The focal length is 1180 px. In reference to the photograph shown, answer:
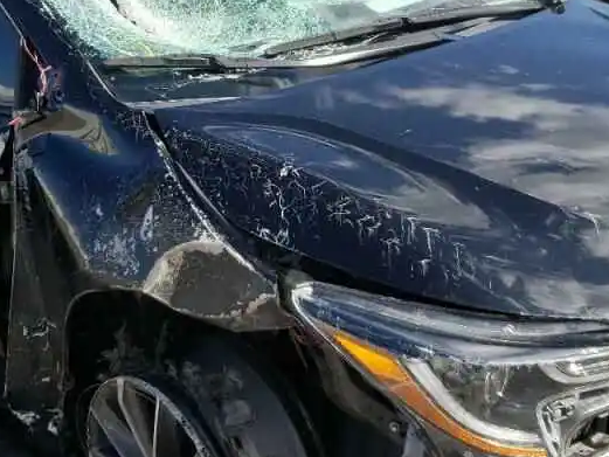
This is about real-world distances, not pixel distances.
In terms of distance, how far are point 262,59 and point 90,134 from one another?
0.53 meters

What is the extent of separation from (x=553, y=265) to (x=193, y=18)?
1.32m

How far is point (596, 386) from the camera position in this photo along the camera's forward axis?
2.23 metres

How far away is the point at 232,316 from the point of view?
7.87ft

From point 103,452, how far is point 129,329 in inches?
14.4

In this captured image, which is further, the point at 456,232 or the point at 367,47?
the point at 367,47

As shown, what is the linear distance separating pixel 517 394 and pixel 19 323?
4.39ft

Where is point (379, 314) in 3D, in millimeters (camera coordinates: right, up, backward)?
(140, -162, -2244)

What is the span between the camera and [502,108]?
2.81m

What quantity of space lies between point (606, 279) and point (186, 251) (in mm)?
850

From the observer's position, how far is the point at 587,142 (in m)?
2.68

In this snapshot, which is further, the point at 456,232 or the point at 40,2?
the point at 40,2

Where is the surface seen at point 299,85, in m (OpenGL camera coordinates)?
(-0.01, 0.35, -2.87)

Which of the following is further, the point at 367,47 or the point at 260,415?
the point at 367,47

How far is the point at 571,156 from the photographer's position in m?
2.61

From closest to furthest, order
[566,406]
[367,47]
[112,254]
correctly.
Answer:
[566,406] < [112,254] < [367,47]

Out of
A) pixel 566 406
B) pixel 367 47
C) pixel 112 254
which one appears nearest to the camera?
pixel 566 406

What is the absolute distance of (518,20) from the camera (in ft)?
11.5

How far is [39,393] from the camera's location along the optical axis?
9.78 ft

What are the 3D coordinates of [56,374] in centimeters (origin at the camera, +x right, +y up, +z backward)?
(-61, -36, -291)

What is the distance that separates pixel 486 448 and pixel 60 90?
1.34 metres

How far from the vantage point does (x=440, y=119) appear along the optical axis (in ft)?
8.94

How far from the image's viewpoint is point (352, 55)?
10.1 ft
